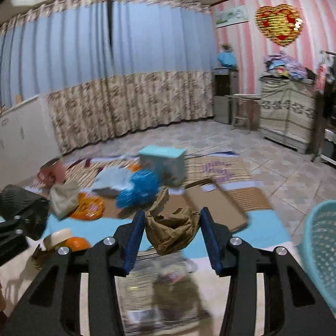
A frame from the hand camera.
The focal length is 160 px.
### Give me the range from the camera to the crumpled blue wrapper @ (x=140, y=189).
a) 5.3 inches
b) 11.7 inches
b) 11.7 inches

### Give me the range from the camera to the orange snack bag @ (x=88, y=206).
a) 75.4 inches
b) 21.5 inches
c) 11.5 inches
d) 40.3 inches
c) 11.5 inches

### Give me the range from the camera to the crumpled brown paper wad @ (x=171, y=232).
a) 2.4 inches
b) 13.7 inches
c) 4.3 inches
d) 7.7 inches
c) 4.3 inches

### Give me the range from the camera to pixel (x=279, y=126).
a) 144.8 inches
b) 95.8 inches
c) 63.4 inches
c) 63.4 inches

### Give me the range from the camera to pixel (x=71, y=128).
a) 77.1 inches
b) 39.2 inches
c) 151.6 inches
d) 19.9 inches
a) 77.1 inches

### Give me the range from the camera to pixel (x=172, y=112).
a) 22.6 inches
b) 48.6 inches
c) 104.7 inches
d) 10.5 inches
c) 104.7 inches

